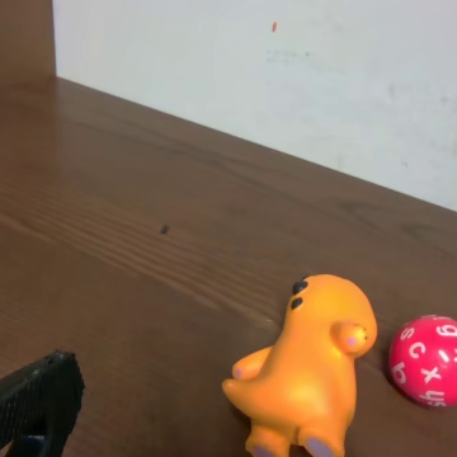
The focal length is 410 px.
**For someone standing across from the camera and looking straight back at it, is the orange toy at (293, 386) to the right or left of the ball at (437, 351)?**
right

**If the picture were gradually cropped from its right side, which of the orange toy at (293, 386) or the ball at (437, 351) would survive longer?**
the orange toy

